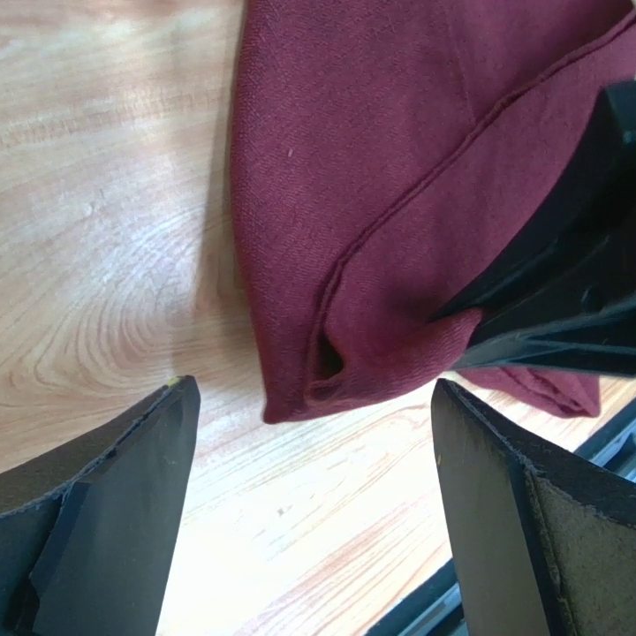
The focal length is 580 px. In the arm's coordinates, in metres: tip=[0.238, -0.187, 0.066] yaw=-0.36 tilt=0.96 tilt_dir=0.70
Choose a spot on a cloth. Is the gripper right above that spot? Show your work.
Cloth: pixel (412, 100)
Spot straight below the gripper: (216, 366)
Offset right in the image ≈ 0.085 m
Offset up in the image ≈ 0.103 m
Image right, in the arm's axes = (cos(yaw), sin(yaw)) = (cos(-0.36), sin(-0.36)) = (0.936, -0.352)
Image up, in the arm's axes = (-sin(yaw), cos(yaw)) = (0.352, 0.936)
Move = offset right * image right + offset up * image up = 0.085 * (0.936, -0.352) + 0.103 * (0.352, 0.936) = (0.116, 0.066) m
Goal = tip + move = (0.238, -0.187) + (0.116, 0.066) = (0.354, -0.121) m
Length of the move = sqrt(0.116^2 + 0.066^2) = 0.133 m
Lined up (within 0.02 m)? 0.133 >= 0.02, so no
